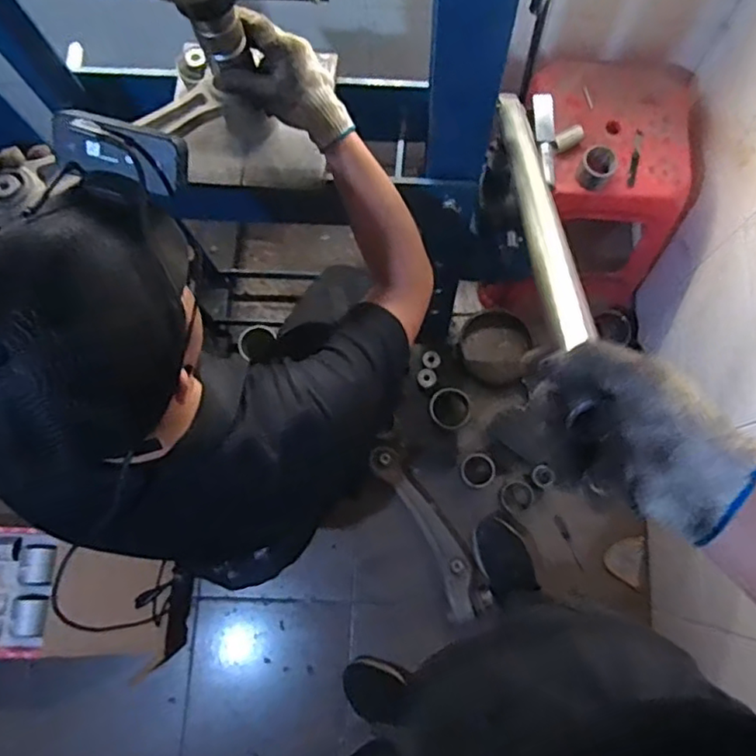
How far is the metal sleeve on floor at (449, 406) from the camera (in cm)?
132.8
